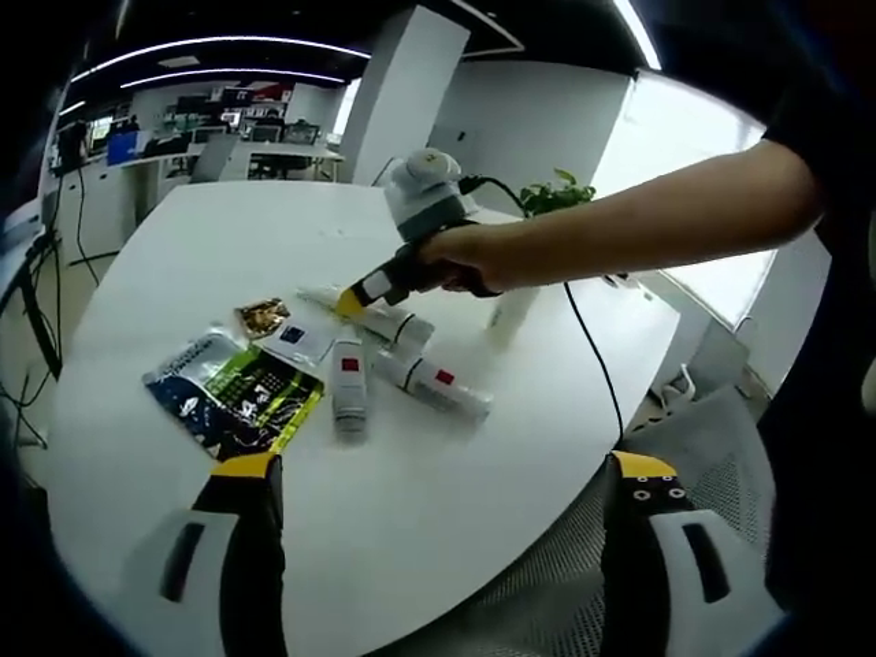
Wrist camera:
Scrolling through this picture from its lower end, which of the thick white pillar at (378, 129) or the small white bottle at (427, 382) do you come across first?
the small white bottle
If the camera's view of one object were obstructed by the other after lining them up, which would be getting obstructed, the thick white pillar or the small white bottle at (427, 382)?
the thick white pillar
